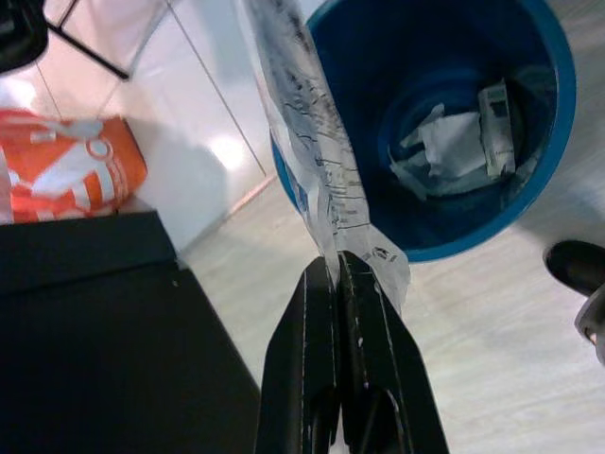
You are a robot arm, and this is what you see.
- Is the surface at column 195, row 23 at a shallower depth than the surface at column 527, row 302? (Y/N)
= N
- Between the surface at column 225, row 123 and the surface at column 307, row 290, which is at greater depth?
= surface at column 225, row 123
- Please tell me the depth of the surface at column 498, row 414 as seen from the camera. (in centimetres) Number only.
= 61.7
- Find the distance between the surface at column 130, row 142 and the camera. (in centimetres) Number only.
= 96.8
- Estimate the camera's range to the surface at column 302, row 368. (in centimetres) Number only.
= 6.5
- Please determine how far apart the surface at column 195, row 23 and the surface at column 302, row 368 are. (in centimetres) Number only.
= 95.3
